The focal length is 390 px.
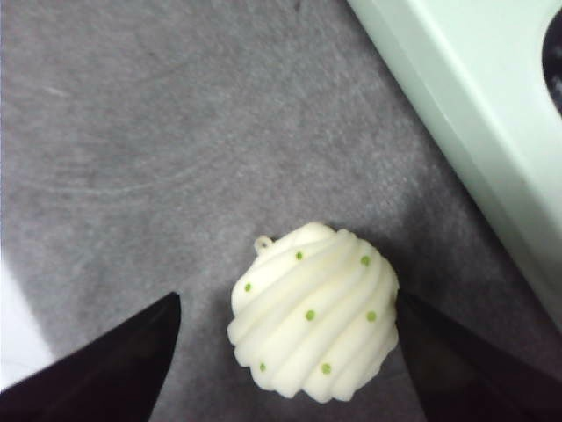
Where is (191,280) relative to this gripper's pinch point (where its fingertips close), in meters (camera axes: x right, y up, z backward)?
(-0.036, 0.004, -0.019)

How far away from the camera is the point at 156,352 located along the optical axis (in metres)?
0.104

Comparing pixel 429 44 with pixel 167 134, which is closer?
pixel 429 44

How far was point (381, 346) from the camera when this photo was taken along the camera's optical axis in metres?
0.114

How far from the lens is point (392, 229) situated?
151 millimetres

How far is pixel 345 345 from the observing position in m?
0.108

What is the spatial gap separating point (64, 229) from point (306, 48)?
115mm

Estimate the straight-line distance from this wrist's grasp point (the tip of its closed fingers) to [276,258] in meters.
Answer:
0.015

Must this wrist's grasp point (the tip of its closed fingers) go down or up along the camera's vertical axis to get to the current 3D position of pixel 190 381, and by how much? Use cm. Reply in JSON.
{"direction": "down", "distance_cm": 3.0}

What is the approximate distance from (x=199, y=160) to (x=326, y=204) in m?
0.051

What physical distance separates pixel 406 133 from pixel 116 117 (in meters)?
0.112

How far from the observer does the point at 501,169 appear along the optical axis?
0.106m

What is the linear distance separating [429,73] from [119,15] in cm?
12.0

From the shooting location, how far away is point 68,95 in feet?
0.491

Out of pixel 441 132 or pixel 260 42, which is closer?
pixel 441 132

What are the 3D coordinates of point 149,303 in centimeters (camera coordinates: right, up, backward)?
(-4.9, -3.3, -14.0)

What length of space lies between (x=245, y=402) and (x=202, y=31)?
140mm

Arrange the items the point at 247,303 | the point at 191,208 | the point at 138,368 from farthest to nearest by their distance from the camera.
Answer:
the point at 191,208 → the point at 247,303 → the point at 138,368

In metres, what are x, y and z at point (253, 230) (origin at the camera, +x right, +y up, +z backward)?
(-0.013, -0.008, -0.147)

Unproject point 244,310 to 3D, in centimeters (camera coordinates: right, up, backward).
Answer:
(-1.3, -3.1, -12.1)

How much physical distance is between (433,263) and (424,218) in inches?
0.68

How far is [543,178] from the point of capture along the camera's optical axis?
101 mm

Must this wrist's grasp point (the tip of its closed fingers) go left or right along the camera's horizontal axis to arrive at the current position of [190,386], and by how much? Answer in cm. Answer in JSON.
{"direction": "left", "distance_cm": 3.4}

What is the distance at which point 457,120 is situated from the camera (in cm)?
11.1

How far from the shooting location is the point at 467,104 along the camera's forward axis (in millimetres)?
106

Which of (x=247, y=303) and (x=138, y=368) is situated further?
(x=247, y=303)

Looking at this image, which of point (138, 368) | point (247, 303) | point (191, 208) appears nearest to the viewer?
point (138, 368)
